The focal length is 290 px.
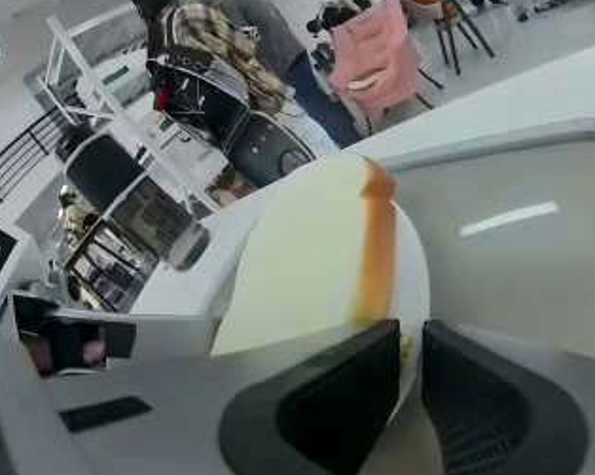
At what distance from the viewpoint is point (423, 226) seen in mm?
169

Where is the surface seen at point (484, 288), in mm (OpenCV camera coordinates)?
(84, 28, 116)

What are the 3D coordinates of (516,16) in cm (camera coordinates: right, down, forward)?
(200.4, -222.2, 171.7)

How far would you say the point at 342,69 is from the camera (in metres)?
1.916

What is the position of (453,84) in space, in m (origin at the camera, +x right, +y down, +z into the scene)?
(1.149, -1.199, 1.782)

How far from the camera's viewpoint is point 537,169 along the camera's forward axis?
12.2 centimetres

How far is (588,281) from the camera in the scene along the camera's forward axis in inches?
3.03

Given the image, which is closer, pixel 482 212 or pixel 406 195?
pixel 482 212

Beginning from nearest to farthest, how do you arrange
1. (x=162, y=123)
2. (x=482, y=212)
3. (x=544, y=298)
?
(x=544, y=298), (x=482, y=212), (x=162, y=123)

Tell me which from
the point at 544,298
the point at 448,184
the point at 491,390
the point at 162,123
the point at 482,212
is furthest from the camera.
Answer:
the point at 162,123

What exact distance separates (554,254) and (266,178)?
1.219 m

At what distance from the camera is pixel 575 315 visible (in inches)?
3.02

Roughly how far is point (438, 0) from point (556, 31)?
104.6 cm

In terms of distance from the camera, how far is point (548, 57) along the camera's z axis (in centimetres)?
116.1

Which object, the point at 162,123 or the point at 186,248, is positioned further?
the point at 162,123

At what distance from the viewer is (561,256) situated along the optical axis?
0.091 m

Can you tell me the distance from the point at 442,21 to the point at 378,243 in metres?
2.530

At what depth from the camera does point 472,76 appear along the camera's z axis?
166.6 centimetres

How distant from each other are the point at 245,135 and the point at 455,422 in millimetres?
1189

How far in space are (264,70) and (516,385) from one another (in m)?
1.377

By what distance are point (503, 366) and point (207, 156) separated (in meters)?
2.145

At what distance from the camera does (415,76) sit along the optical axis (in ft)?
5.269

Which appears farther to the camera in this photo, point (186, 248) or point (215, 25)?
point (215, 25)
